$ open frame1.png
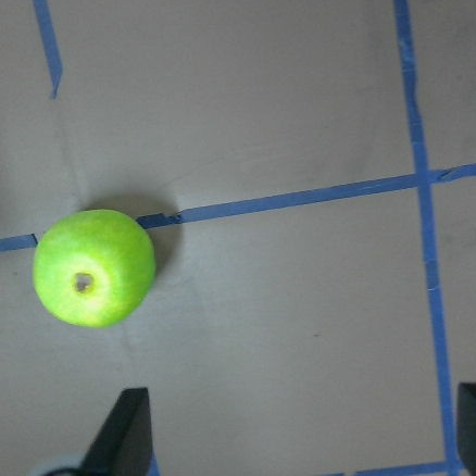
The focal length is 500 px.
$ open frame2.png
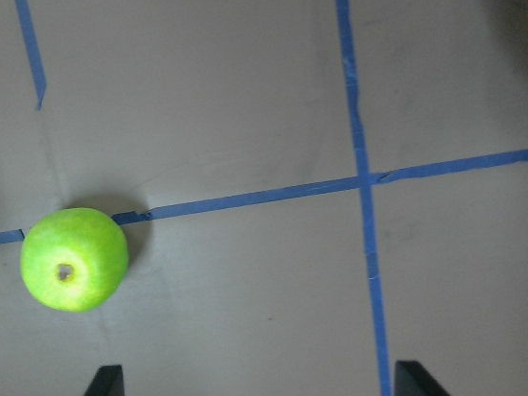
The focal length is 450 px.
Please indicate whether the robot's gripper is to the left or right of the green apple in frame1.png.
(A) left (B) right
B
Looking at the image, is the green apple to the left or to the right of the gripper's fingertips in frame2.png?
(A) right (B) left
B
